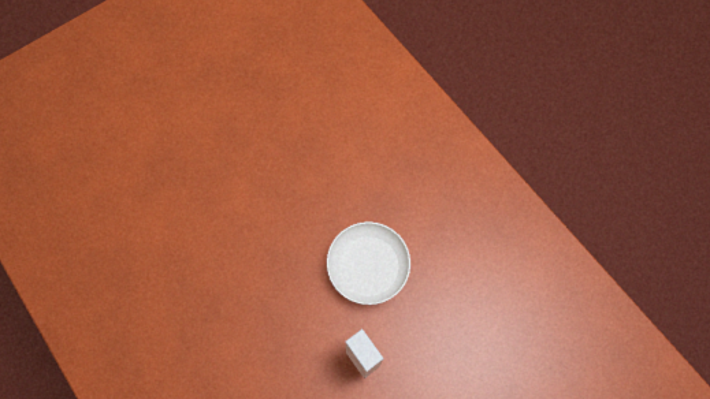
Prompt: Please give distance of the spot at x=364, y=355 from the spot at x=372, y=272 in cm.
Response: About 15 cm

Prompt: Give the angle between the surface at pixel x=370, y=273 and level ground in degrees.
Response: About 0 degrees

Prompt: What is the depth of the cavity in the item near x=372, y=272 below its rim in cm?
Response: About 2 cm

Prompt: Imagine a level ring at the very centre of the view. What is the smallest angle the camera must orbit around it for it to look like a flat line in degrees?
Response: About 72 degrees

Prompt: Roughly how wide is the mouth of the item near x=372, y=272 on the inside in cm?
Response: About 9 cm

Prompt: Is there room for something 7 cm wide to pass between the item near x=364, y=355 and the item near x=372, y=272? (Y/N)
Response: N

